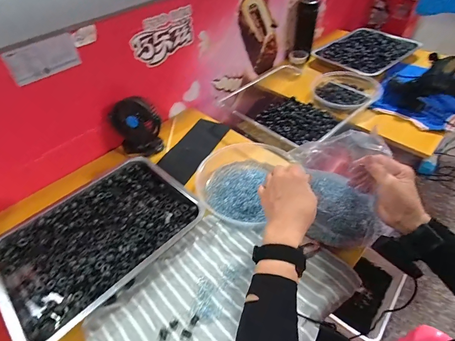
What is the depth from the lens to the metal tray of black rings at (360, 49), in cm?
109.5
